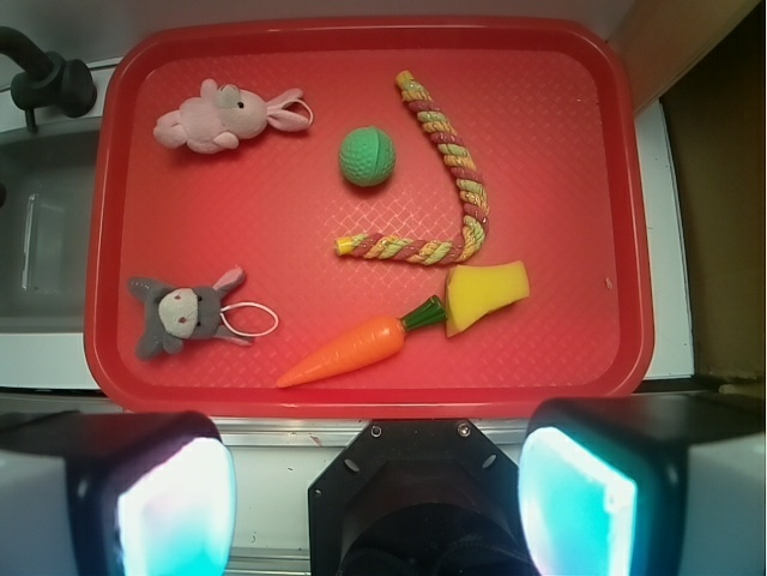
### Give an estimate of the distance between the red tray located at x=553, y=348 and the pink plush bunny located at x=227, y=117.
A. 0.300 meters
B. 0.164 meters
A.

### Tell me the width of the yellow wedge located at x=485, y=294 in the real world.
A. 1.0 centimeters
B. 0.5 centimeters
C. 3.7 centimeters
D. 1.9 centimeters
C.

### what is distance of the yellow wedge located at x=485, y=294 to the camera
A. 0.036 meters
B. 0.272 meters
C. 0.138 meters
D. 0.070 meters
B.

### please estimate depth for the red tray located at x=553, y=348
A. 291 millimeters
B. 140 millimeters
A.

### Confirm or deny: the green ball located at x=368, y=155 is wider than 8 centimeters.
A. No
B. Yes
A.

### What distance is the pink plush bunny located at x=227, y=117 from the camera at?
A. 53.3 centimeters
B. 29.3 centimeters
B.

